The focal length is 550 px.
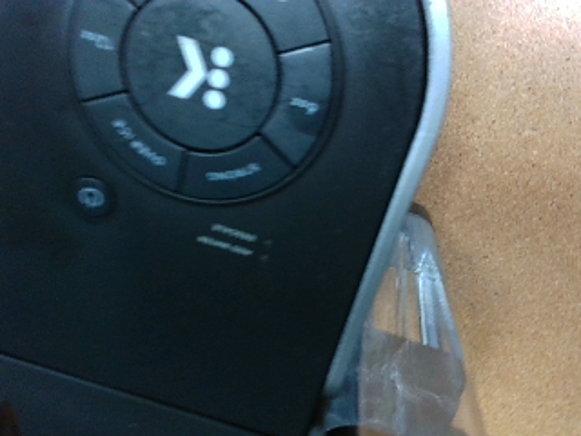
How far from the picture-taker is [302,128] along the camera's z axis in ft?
0.453

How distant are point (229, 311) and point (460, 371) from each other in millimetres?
154

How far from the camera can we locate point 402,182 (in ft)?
0.465

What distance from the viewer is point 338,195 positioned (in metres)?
0.145

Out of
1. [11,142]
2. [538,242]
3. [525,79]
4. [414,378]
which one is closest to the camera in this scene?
[11,142]

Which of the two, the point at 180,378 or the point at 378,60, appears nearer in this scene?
the point at 378,60

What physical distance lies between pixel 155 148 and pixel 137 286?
0.145 ft

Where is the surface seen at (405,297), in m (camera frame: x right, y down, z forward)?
(0.067, 0.051, 0.353)

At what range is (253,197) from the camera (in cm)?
14.8

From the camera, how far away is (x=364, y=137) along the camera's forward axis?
13.8 centimetres

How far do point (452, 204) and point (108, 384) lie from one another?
1.129 ft

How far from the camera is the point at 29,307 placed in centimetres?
17.3

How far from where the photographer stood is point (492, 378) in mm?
520

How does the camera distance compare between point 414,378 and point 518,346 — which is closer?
point 414,378

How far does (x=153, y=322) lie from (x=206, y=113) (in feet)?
0.224

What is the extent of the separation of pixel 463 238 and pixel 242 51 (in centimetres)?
37.6

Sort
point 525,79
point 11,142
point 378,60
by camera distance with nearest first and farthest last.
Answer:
1. point 378,60
2. point 11,142
3. point 525,79

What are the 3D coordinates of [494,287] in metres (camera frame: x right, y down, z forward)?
(0.169, 0.062, 0.485)

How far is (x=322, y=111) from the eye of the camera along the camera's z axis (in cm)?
13.6

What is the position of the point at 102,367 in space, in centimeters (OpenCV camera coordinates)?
(-6.3, 4.8, 17.9)

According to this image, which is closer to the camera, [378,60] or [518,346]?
[378,60]

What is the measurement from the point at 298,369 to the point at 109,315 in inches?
2.36

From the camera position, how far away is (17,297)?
172 mm
